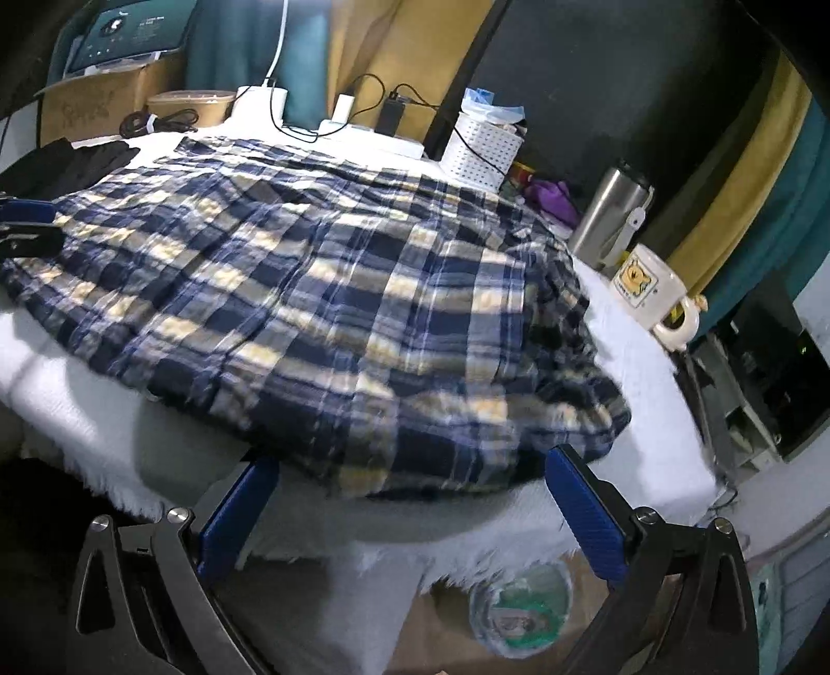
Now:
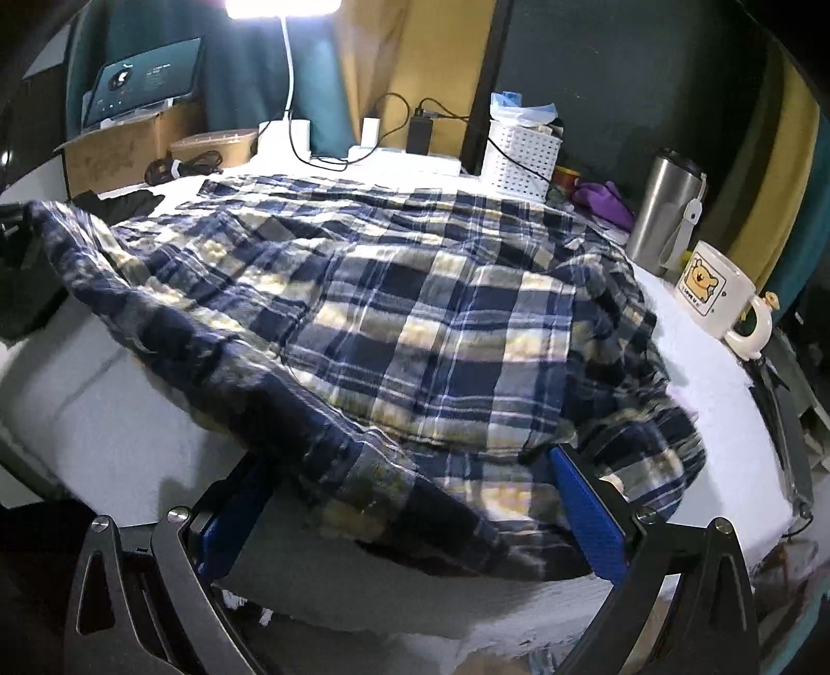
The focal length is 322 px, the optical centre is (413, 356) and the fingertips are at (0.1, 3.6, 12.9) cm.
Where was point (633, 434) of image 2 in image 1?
[572, 388]
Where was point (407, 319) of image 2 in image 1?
[391, 276]
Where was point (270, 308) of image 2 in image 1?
[266, 261]
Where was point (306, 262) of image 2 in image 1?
[296, 224]
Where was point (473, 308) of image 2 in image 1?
[444, 271]
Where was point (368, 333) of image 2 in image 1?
[357, 284]
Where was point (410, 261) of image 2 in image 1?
[390, 231]
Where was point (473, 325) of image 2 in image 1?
[445, 284]
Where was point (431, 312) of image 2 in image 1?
[410, 272]
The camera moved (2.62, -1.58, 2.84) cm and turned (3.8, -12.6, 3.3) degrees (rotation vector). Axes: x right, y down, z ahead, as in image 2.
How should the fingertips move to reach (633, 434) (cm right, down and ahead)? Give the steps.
In image 1: (572, 388)
Lens distortion: too large to triangulate
Depth by eye ~ 11.5 cm
Right of the camera ~ 9.8 cm
Down from the camera ~ 3.5 cm
From the fingertips = (right, down, depth) - fingertips = (9.8, 3.5, 11.5) - (0.1, 3.6, 12.9) = (9.7, -0.1, -1.4) cm
Is that point where the fingertips would close? no
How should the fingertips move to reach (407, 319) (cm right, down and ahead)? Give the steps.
In image 1: (391, 276)
Lens distortion: small
Without the rotation = (391, 276) rotated by (-3.8, 12.6, -3.3) degrees = (458, 297)
Shift in x = 458 - 407 = 51 px
Pixels from centre = 458 - 413 = 45 px
Depth = (focal length * move right - pixels from centre * move ahead) / shift = (322 * 2.62 - 45 * 2.84) / 51 = (843.64 - 127.8) / 51 = 715.84 / 51 = 14.0 cm
Right of the camera = (x - centre x) * depth / focal length = (407 - 413) * 14.0 / 322 = -0.3 cm
Down from the camera = (y - centre y) * depth / focal length = (319 - 356) * 14.0 / 322 = -1.6 cm
From the fingertips = (right, down, depth) - fingertips = (-0.3, -1.6, 14.0) - (0.1, 3.6, 12.9) = (-0.4, -5.2, 1.1) cm
Is that point where the fingertips would close? no
